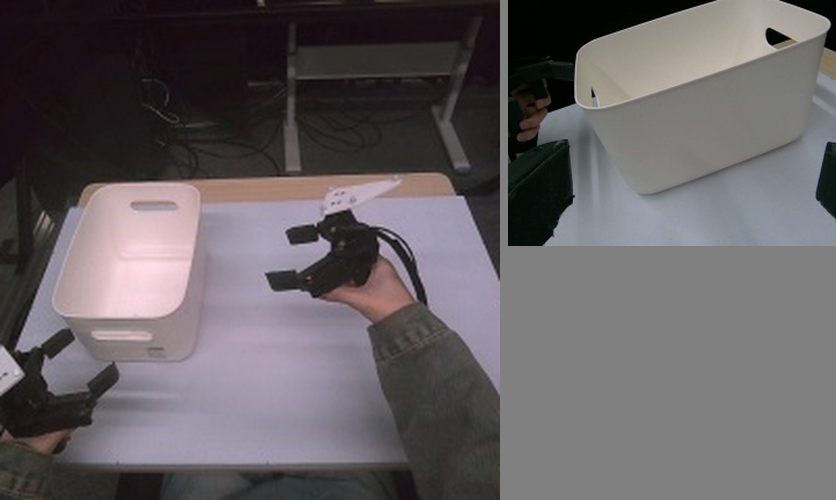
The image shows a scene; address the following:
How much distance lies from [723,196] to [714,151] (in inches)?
2.19

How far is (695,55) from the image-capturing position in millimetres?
404

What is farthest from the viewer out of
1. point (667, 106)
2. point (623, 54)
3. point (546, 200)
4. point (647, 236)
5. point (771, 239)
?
point (623, 54)

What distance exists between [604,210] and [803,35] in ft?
1.041

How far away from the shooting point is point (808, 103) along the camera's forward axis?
28.5 cm

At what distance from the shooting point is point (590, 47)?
1.125 ft

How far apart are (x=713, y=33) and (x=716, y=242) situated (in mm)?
295

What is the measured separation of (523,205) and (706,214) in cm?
24.4

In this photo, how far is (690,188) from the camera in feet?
1.018

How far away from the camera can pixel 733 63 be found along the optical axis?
1.403 ft

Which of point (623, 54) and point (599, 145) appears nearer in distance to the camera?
point (623, 54)

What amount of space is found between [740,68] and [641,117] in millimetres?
97

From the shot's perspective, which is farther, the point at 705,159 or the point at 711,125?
the point at 705,159

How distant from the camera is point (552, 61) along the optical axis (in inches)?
13.76

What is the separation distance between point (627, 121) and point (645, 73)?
0.613ft

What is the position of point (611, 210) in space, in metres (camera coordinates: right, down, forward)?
(-0.075, 0.109, 0.310)

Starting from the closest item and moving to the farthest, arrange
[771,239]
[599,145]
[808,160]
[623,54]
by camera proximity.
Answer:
[771,239] < [808,160] < [623,54] < [599,145]

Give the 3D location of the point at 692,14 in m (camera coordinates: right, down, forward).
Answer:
(0.030, -0.157, 0.368)

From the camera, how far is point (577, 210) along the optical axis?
0.320m

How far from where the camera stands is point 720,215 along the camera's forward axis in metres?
0.275

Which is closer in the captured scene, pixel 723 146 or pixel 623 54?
pixel 723 146

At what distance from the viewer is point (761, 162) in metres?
0.318

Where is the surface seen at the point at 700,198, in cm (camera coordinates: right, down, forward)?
(3.4, 9.0, 29.6)
